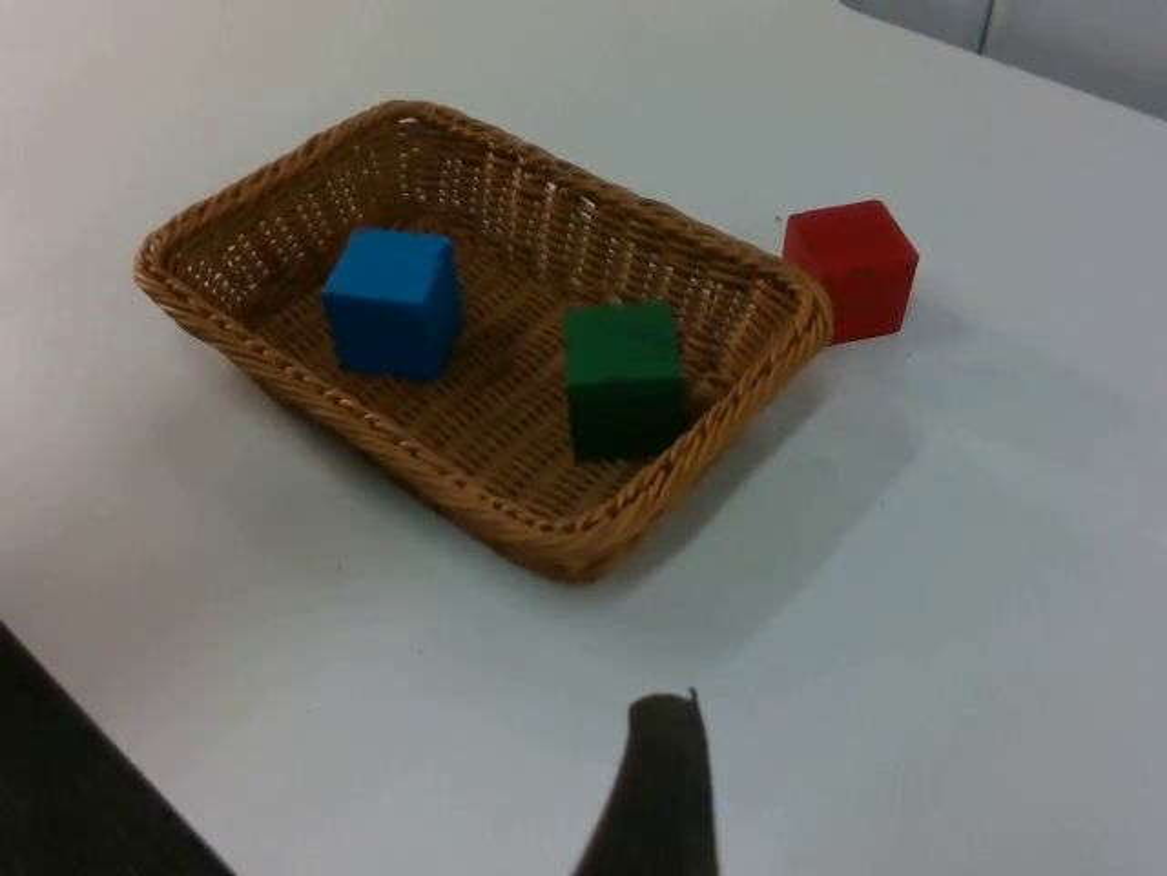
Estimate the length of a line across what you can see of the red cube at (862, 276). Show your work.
True size ≈ 7.1 cm
Endpoints: (824, 209), (894, 331)
Apparent size = √((894 - 824)² + (331 - 209)²) = 141 px
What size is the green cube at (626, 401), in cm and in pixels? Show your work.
True size ≈ 6.9 cm
Endpoints: (621, 303), (630, 456)
Apparent size = √((630 - 621)² + (456 - 303)²) = 153 px
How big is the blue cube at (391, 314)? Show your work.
True size ≈ 6.8 cm
Endpoints: (386, 374), (399, 233)
Apparent size = √((399 - 386)² + (374 - 233)²) = 142 px
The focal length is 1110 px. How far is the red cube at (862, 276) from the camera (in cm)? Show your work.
Depth = focal length × true size / apparent size = 1110 × 7.1 / 141 = 55.9 cm
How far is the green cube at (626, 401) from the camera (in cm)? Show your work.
Depth = focal length × true size / apparent size = 1110 × 6.9 / 153 = 50.1 cm
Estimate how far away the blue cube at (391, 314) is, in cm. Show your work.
Depth = focal length × true size / apparent size = 1110 × 6.8 / 142 = 53.2 cm
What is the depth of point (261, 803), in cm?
41.3
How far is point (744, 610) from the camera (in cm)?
46.3
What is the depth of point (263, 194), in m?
0.568
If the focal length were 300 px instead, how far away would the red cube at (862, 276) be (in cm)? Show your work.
Depth = focal length × true size / apparent size = 300 × 7.1 / 141 = 15.1 cm
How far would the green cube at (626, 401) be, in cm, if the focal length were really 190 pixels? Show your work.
Depth = focal length × true size / apparent size = 190 × 6.9 / 153 = 8.6 cm
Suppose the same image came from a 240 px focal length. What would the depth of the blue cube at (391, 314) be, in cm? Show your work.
Depth = focal length × true size / apparent size = 240 × 6.8 / 142 = 11.5 cm
